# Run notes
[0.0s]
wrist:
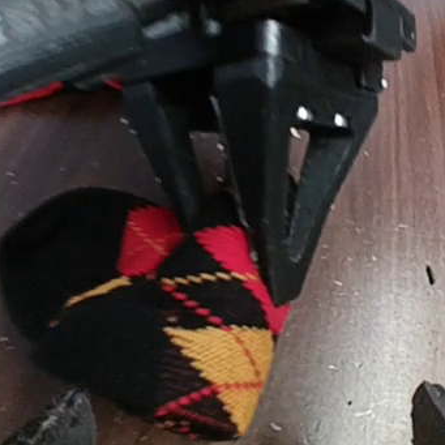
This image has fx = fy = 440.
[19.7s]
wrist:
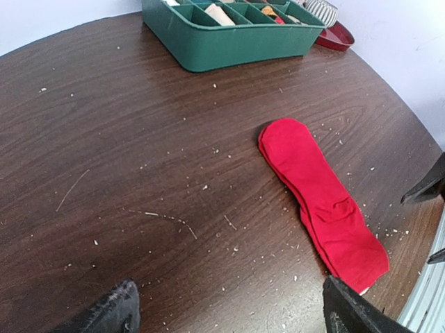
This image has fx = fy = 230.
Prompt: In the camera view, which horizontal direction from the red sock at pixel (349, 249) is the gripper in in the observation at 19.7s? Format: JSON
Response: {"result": "left"}

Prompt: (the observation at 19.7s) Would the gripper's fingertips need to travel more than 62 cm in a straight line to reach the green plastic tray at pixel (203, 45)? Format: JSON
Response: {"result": false}

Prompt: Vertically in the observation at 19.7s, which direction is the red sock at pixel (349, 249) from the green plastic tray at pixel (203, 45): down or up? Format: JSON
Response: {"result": "down"}

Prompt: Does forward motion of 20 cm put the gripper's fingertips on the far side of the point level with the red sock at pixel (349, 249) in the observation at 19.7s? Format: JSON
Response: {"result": true}

